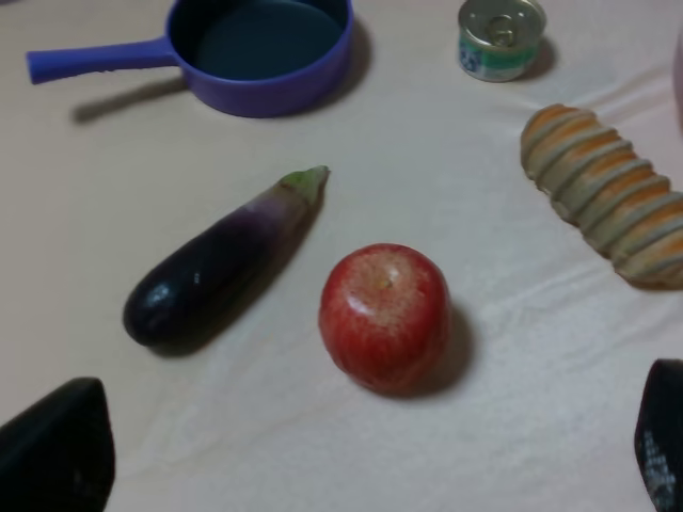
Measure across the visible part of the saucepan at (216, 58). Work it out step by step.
Real size: about 22.1 cm
Edges: (27, 58), (349, 58)
Size in the image = 349 - 27 = 322 px
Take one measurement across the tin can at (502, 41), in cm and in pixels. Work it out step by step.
Real size: about 5.6 cm
Edges: (459, 41), (539, 41)
Size in the image = 539 - 459 = 80 px
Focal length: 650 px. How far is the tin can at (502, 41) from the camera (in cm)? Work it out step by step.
Distance = focal length * real size / size in the image = 650 * 5.6 / 80 = 45.5 cm
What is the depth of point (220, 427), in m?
0.380
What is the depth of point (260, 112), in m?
0.475
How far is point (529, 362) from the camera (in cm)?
39.2
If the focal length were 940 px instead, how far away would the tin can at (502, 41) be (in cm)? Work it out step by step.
Distance = focal length * real size / size in the image = 940 * 5.6 / 80 = 65.8 cm
